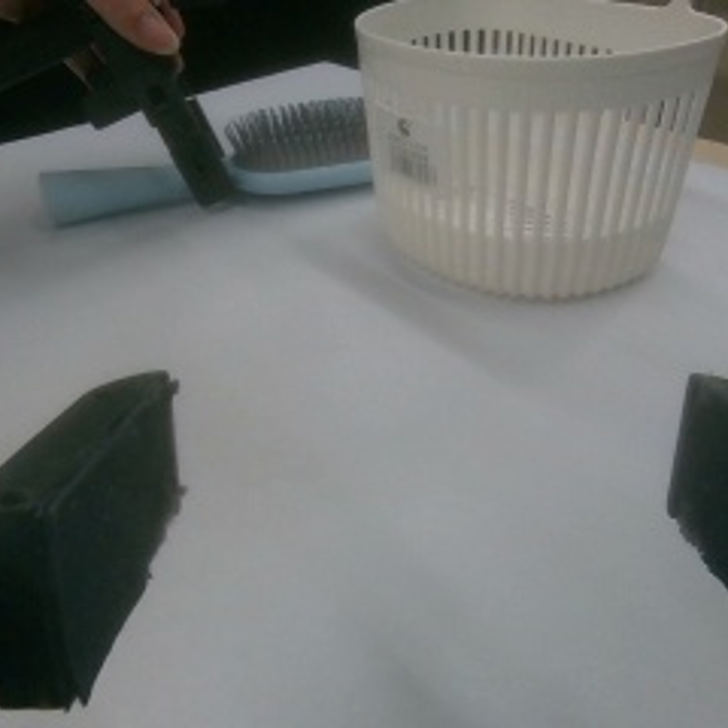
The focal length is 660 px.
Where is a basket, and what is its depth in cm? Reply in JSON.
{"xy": [535, 95], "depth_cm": 23.6}
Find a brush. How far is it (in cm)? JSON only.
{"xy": [298, 144], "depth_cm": 39.1}
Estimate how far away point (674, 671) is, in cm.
16.2
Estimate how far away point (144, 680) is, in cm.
16.7
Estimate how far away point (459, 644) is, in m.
0.171
